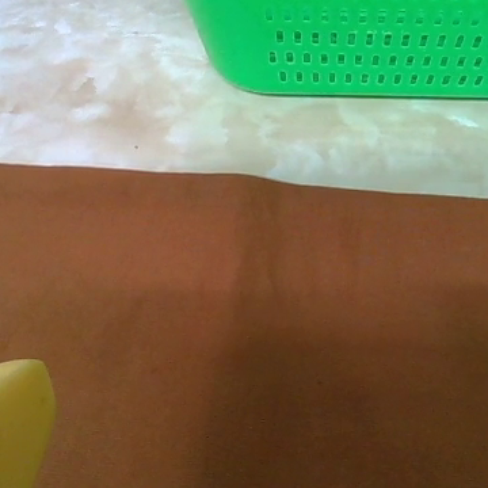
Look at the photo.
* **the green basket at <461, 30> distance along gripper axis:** 0.154 metres
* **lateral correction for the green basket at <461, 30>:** Right
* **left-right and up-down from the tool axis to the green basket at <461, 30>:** 0.061 metres to the right / 0.035 metres up
